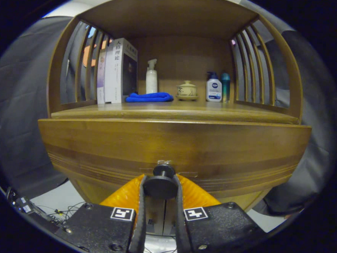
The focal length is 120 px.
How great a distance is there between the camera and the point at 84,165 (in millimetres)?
174

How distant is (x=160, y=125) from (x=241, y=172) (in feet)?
0.49

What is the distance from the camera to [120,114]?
0.539 ft

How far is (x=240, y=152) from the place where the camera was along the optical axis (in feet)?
0.48

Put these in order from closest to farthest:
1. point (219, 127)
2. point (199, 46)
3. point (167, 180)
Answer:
point (167, 180)
point (219, 127)
point (199, 46)

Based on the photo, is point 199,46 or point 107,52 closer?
point 107,52

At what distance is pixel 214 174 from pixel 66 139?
0.26 meters

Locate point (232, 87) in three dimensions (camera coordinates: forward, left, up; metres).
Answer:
(0.458, -0.282, 0.194)

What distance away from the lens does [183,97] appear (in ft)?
1.39

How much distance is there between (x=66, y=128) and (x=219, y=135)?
24.5cm

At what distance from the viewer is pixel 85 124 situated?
15.6 centimetres

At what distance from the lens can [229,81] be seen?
43.4 centimetres

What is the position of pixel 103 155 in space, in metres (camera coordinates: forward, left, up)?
(0.163, 0.098, -0.050)

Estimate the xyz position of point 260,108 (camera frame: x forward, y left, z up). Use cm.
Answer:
(28.1, -27.5, 6.4)

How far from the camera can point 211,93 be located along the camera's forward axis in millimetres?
445

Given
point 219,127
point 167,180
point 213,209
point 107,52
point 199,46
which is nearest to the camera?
point 213,209

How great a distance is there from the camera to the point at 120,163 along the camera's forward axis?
0.16m

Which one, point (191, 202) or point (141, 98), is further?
point (141, 98)

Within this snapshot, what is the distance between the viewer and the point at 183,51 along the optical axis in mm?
436

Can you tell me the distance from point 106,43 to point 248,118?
0.54 meters

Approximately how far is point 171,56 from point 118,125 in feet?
1.51

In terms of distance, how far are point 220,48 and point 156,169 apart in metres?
0.61
